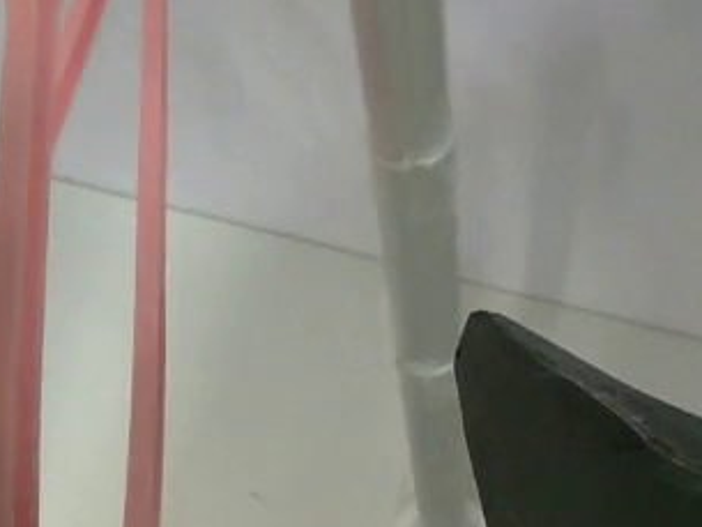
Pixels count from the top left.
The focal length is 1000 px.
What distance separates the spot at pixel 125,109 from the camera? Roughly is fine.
63 cm.
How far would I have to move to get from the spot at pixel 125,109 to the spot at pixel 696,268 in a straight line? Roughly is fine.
35 cm.
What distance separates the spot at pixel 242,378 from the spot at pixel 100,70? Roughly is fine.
22 cm.
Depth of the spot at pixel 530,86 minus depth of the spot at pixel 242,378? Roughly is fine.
-14 cm.
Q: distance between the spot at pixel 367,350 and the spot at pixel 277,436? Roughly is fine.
8 cm.
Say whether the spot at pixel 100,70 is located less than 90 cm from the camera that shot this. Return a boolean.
True
